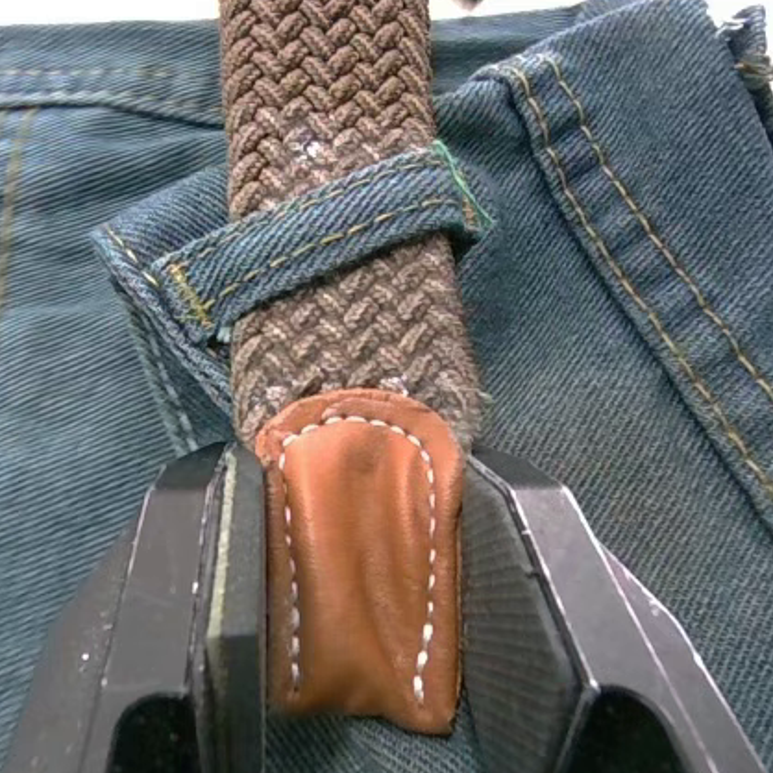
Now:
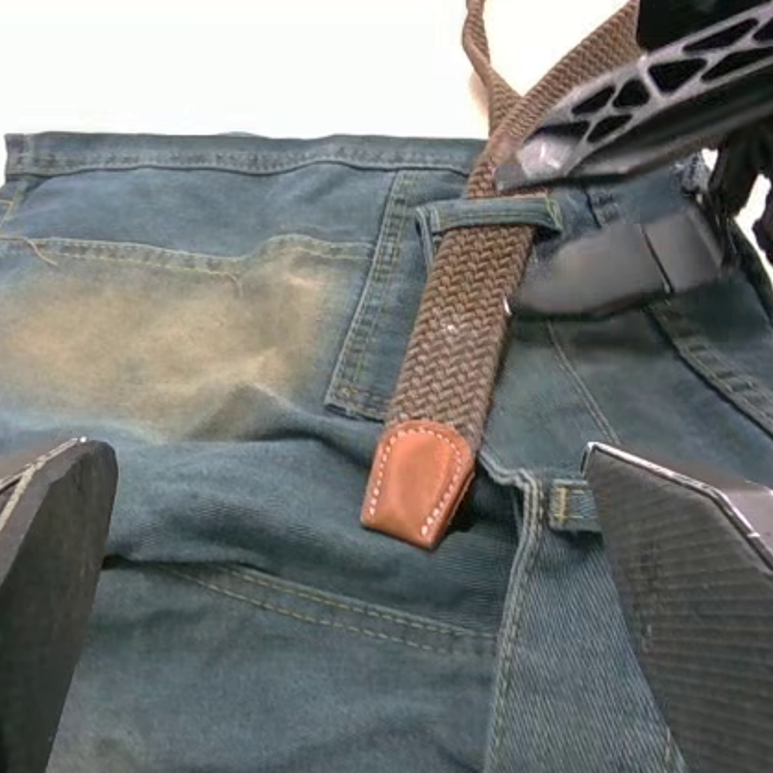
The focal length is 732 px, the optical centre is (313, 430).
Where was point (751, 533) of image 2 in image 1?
on the gripper
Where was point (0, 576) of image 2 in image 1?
on the gripper
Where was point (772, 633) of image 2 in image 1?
on the gripper
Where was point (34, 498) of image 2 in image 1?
on the gripper
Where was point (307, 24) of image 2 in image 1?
out of view
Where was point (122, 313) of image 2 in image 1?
out of view
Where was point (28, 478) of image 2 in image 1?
on the gripper
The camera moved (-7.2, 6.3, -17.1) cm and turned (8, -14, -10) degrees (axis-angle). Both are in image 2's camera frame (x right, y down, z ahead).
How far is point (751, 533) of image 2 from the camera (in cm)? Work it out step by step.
Same point in image 1: it moves with the camera, so can't triangulate
Depth by eye ≈ 7.4 cm
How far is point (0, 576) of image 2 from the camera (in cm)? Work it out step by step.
Same point in image 1: it moves with the camera, so can't triangulate
Depth by eye ≈ 6.8 cm
